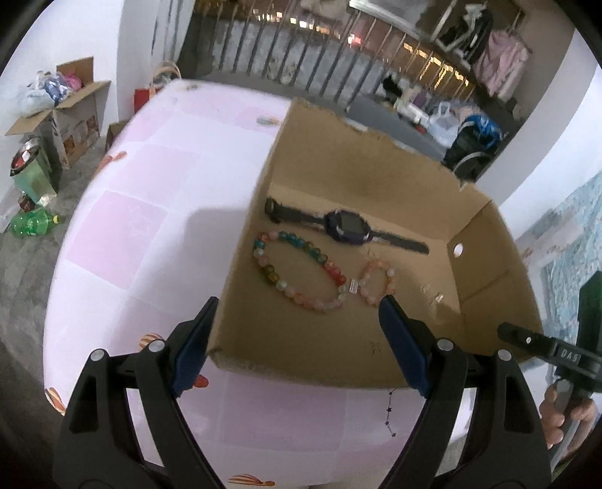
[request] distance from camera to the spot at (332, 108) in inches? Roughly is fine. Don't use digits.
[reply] seventy inches
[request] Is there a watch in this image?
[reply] yep
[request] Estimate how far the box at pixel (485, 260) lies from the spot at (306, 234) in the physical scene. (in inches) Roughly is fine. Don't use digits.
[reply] ten inches
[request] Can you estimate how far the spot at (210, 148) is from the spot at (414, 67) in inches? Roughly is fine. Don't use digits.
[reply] eighty-nine inches
